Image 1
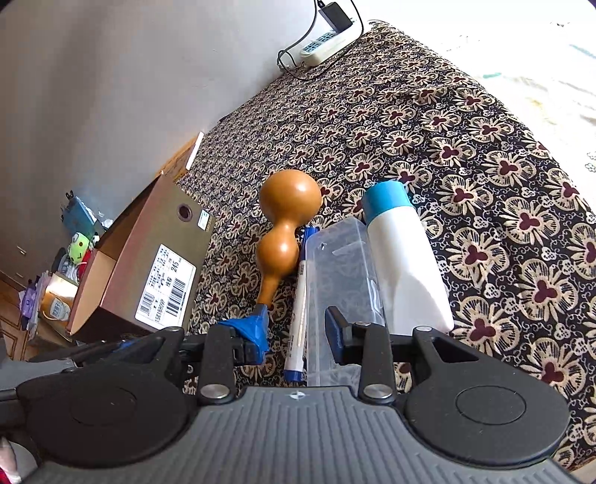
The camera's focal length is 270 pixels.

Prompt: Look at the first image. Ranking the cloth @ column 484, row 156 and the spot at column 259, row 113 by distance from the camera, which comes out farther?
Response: spot at column 259, row 113

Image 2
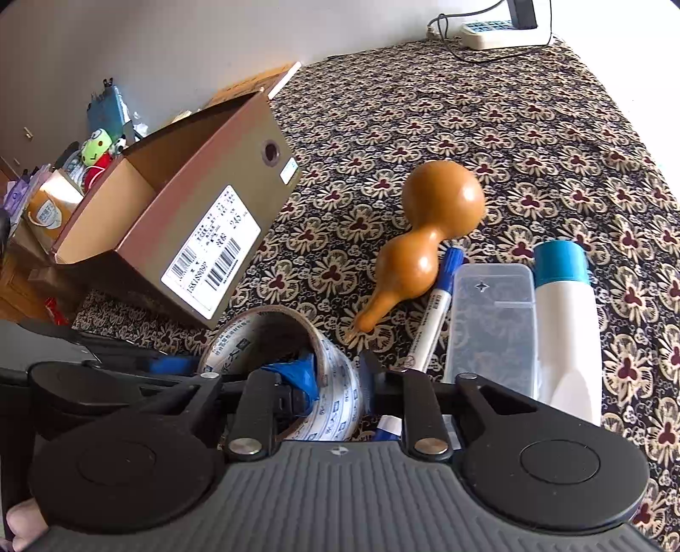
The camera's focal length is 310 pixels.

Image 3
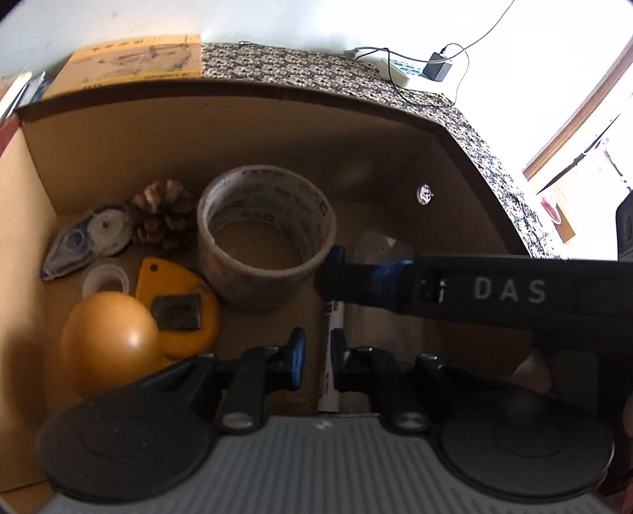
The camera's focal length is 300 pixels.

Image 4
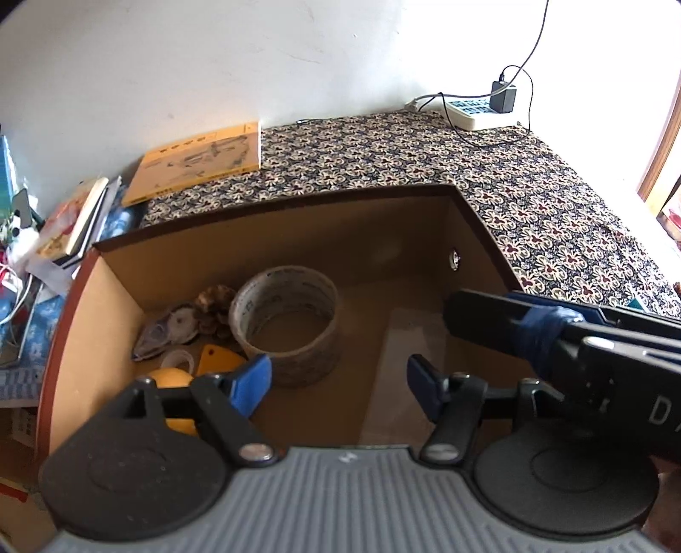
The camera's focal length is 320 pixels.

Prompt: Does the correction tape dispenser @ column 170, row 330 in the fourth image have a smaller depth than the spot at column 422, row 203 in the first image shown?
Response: no

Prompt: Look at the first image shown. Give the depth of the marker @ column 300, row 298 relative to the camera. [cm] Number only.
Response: 21.8

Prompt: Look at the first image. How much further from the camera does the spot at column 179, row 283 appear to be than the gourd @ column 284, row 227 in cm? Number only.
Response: 7.1

